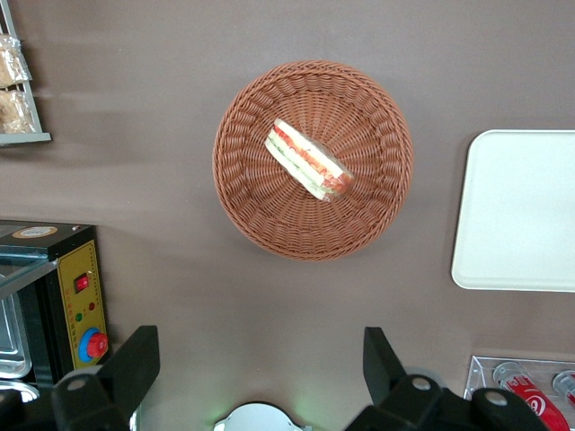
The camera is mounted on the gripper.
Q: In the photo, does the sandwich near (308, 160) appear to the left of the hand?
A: no
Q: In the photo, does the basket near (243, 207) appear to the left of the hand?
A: yes
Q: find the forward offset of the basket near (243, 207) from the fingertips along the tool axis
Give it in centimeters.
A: approx. 40.3cm
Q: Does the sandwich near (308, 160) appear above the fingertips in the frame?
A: yes
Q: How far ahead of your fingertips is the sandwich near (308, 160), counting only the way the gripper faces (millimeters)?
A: approx. 323mm
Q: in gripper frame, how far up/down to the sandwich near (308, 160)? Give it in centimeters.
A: 8.1cm up
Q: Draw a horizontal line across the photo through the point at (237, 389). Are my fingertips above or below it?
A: above
